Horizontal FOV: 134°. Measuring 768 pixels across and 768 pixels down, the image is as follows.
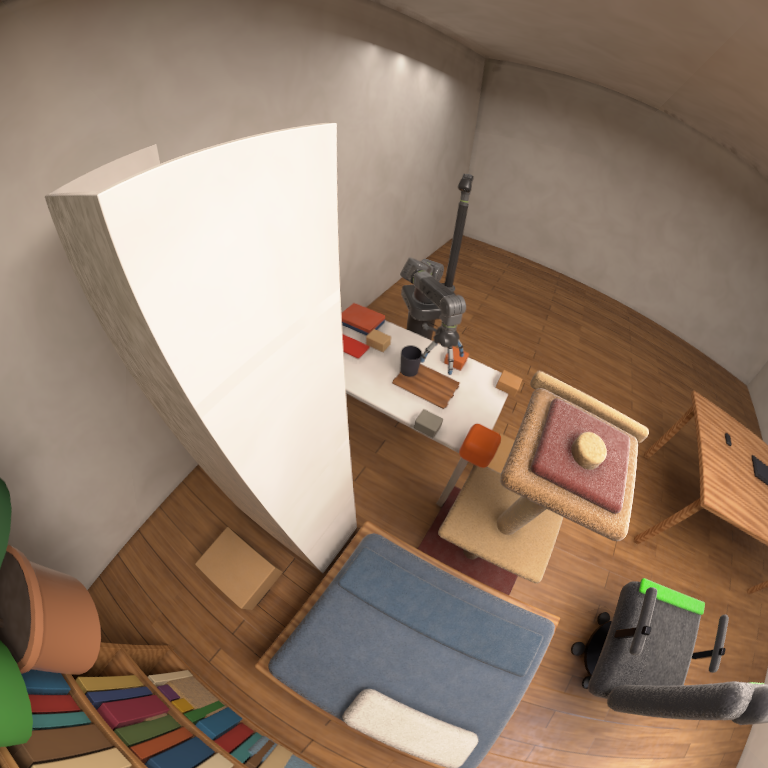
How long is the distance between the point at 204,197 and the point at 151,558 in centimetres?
215.0

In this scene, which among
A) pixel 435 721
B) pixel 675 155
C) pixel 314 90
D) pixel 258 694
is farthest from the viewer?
pixel 675 155

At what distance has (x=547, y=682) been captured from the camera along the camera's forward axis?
44.11 inches

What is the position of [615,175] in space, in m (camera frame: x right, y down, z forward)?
(2.776, -2.501, 2.678)

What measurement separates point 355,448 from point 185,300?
6.126 ft

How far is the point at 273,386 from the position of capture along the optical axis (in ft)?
1.801

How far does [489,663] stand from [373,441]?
1.511 m

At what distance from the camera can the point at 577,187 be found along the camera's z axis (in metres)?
3.078

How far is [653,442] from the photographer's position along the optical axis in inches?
86.32

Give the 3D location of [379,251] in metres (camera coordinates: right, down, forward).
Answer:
(-0.041, -1.208, 2.828)

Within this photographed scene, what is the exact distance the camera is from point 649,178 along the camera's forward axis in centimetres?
242.2

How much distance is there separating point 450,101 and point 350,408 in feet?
10.583

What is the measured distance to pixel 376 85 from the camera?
1.615 m

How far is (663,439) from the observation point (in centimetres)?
188.3

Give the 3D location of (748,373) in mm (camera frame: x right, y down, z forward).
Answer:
(5495, -158, 2724)

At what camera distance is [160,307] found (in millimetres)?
293

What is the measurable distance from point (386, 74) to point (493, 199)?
8.834 feet

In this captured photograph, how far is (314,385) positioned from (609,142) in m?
4.348

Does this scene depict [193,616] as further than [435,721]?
Yes

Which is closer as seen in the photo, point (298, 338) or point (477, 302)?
point (298, 338)

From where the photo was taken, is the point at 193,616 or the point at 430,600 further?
the point at 193,616

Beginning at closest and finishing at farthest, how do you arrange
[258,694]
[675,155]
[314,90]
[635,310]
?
[258,694]
[314,90]
[675,155]
[635,310]

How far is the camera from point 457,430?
1.409 m
